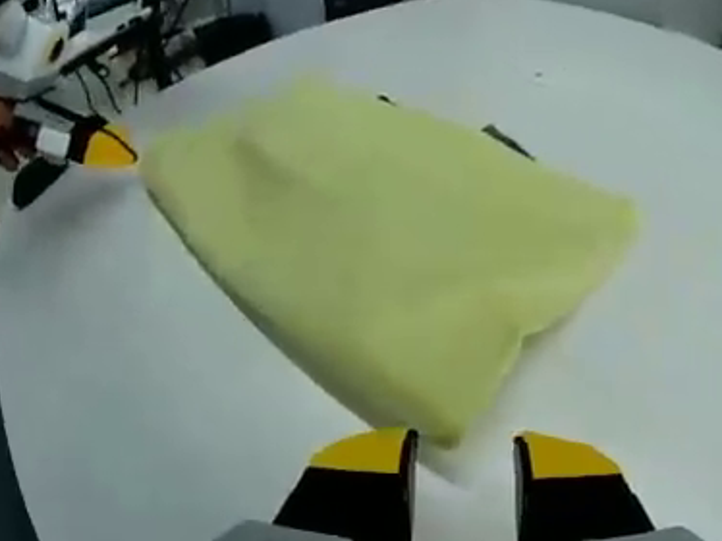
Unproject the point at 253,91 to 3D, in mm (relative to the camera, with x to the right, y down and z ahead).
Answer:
(-141, -212, 457)

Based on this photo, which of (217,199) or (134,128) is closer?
(217,199)

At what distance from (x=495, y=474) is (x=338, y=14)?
7.638 feet

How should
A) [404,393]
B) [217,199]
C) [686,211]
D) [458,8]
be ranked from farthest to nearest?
[458,8], [217,199], [686,211], [404,393]

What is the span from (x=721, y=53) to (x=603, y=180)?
0.730 m

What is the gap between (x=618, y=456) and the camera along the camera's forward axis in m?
0.128

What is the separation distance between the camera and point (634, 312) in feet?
0.565

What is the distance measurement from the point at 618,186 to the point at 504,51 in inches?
13.04

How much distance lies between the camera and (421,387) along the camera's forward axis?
0.164m

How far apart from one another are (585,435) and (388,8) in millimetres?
883

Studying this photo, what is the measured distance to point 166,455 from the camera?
0.532ft

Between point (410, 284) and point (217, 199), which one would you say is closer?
point (410, 284)

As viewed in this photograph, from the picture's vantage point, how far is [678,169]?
0.248m

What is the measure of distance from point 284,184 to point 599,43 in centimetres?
57.0

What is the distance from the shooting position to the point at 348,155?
0.941 ft

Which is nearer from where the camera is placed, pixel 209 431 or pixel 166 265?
pixel 209 431

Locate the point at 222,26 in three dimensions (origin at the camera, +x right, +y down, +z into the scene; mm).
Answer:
(-998, -1544, 2233)

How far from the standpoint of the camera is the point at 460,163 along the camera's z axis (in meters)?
0.263

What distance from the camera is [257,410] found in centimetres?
17.3

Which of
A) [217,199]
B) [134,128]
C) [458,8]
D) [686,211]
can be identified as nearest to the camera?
[686,211]

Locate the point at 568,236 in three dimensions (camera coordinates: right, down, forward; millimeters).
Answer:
(116, -18, 207)

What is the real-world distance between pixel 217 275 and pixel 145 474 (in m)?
0.122

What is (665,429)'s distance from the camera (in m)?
0.128
